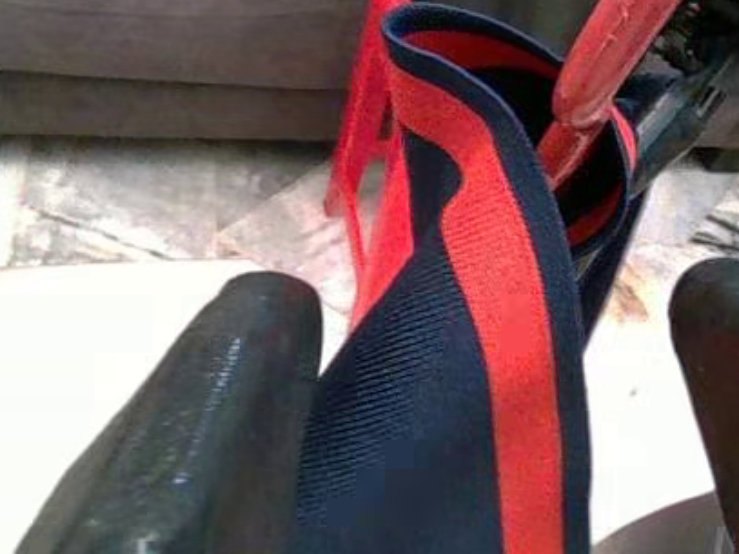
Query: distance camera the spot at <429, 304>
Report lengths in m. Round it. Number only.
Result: 0.13
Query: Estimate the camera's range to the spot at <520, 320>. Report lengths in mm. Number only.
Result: 121
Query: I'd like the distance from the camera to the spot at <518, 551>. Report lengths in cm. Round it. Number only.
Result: 14
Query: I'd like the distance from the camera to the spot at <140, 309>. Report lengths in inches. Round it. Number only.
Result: 41
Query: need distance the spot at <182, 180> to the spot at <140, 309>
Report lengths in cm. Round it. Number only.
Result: 25
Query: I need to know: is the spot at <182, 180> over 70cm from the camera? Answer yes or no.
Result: yes
